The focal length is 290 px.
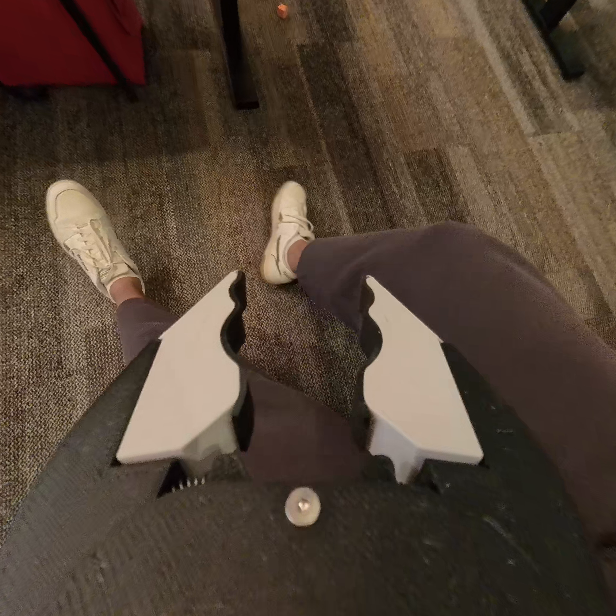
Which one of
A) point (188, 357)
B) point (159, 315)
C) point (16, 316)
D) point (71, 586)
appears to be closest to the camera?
point (71, 586)

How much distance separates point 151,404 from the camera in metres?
0.072

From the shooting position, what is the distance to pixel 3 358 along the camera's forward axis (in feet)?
2.279

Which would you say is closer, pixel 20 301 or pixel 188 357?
pixel 188 357

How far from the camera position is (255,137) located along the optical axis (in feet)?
3.074

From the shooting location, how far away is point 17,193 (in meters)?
0.796

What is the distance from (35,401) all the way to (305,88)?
120.1 cm

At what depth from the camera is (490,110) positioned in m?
1.089

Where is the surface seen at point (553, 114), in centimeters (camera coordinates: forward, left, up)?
(112.1, -93.8, 73.8)

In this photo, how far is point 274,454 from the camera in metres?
0.269

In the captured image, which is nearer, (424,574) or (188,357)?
(424,574)

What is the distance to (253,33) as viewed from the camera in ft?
3.410

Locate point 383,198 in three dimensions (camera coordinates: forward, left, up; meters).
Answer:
(0.940, -0.241, 0.350)

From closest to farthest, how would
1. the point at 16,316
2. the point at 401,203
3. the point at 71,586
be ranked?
the point at 71,586, the point at 16,316, the point at 401,203

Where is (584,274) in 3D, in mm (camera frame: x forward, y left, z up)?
(958, -899, 108)

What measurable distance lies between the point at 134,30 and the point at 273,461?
1249 millimetres

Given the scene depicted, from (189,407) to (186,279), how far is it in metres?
0.792

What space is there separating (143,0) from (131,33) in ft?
1.064

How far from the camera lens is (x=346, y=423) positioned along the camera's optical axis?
0.313 m

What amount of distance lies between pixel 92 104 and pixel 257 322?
33.20 inches

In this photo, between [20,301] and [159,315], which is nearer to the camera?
[159,315]

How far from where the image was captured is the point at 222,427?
2.66 inches

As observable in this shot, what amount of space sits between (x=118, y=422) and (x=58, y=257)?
37.06 inches
